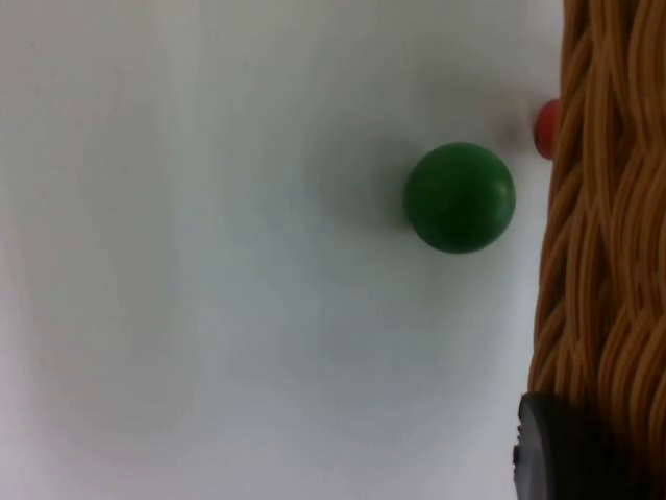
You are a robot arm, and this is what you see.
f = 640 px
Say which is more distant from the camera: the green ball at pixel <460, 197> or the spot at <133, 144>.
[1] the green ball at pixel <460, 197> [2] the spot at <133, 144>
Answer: [1]
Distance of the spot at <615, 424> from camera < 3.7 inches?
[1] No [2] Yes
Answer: [1]
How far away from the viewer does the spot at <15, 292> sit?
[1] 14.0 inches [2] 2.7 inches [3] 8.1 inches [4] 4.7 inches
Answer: [3]
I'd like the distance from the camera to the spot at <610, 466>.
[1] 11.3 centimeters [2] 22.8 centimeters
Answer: [1]
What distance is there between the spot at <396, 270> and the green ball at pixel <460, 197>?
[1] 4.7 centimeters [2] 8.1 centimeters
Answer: [1]
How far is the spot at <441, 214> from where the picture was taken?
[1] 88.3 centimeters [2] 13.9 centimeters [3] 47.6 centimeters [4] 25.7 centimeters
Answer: [4]
